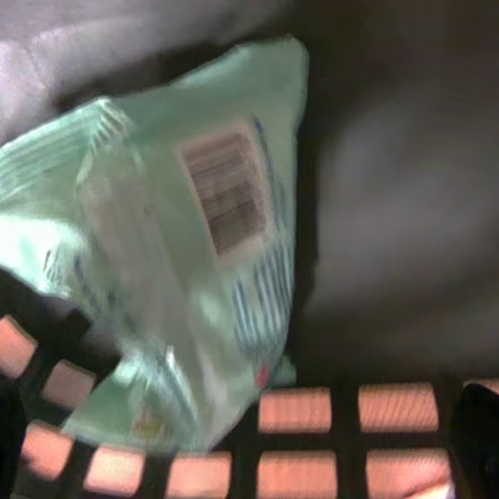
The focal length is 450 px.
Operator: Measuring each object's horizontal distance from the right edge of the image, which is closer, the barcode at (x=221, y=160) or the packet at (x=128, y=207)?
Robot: The barcode.
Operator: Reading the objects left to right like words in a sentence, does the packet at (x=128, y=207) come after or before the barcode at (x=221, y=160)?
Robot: Before.
